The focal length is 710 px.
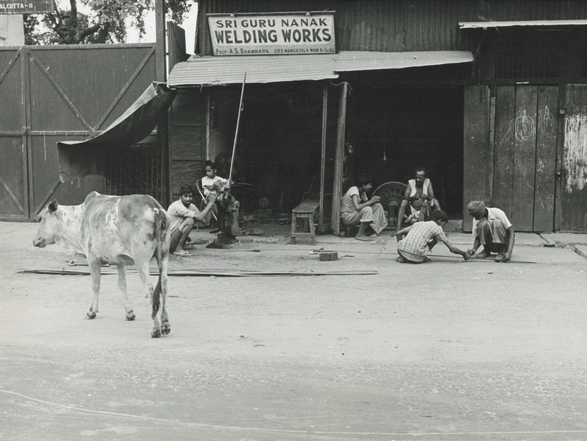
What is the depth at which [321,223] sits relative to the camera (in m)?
13.7

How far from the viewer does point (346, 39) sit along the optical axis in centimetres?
1452

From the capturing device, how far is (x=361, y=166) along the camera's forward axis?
59.8 feet

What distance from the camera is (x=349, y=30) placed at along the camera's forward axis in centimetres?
1449

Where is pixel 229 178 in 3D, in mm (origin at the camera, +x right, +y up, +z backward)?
(-1122, 732, -12472)

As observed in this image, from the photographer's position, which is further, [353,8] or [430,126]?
[430,126]

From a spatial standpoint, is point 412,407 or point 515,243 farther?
point 515,243

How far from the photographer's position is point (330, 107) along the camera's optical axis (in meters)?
16.5

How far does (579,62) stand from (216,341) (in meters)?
9.98

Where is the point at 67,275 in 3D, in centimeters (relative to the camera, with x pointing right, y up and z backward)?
(-333, -81, -1052)

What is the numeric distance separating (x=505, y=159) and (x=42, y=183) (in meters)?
10.1

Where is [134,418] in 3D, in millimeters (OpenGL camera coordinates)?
(-1112, -1385, -4977)

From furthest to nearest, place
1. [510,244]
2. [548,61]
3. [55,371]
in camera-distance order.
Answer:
[548,61]
[510,244]
[55,371]

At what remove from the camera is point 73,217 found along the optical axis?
8.09 metres

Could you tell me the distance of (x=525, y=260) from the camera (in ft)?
35.6

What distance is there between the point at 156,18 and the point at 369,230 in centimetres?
621

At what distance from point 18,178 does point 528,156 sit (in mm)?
11137

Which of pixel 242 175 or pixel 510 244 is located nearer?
pixel 510 244

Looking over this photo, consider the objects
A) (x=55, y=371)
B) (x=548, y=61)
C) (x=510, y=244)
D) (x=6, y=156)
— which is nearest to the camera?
(x=55, y=371)

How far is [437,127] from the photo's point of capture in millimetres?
17769

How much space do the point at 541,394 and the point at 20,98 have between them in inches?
553

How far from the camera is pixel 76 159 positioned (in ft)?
45.9

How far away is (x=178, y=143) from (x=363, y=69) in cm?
429
